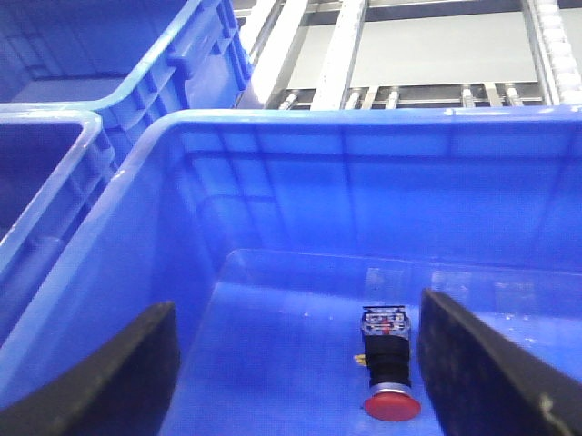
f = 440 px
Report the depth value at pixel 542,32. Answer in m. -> 0.643 m from the camera.
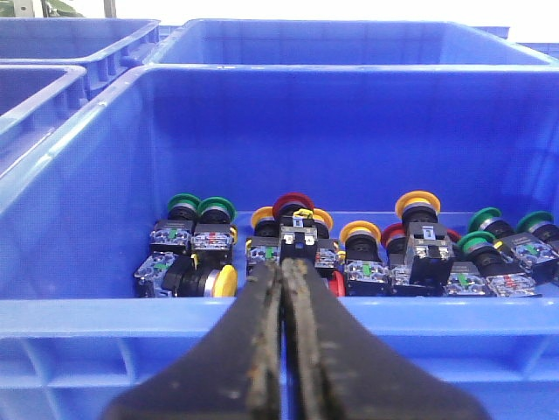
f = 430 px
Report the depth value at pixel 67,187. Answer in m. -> 0.240 m from the camera.
